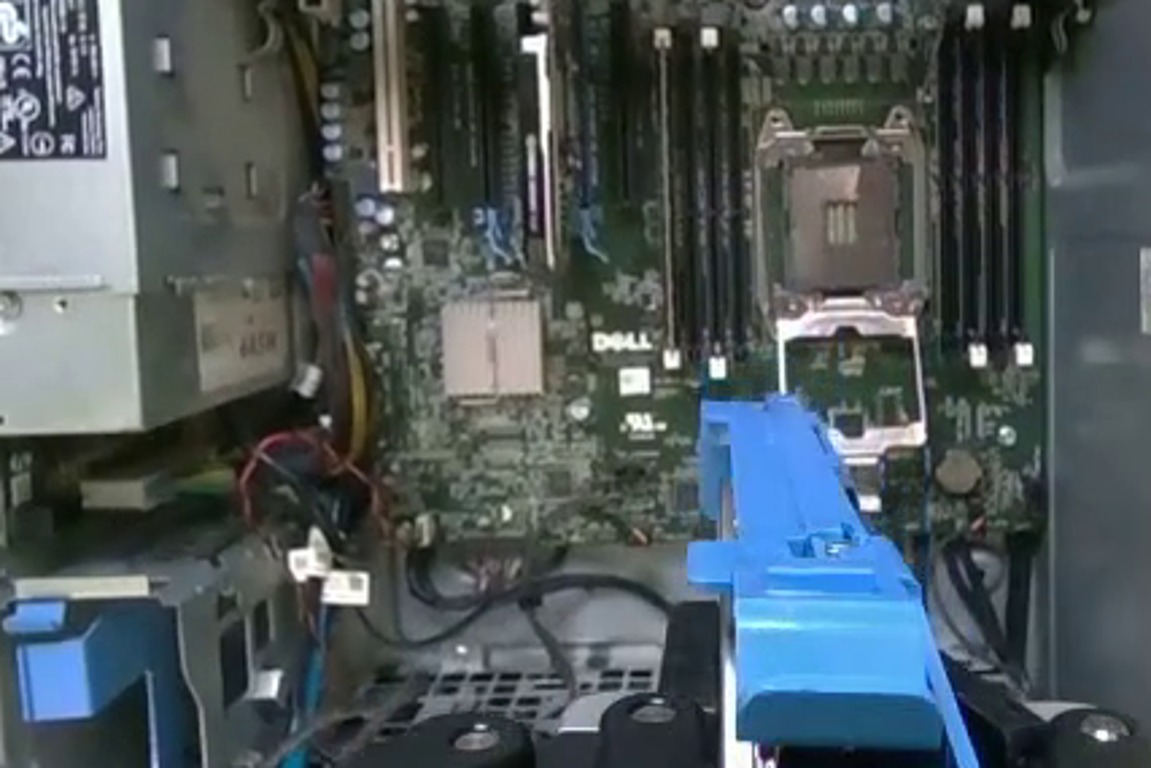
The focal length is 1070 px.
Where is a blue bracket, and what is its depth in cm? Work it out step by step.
Pixel: (836, 666)
Endpoints: (735, 680), (934, 643)
Apparent span = √((934 − 735)² + (680 − 643)²) = 202 px
True span ≈ 2.2 cm
Depth = focal length × true span ÷ apparent span = 1070 × 2.2 ÷ 202 = 11.7 cm
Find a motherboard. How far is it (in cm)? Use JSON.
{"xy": [699, 144], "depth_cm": 48.1}
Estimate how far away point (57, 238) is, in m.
0.34
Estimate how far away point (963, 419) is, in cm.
49.5
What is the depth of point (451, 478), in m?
0.50
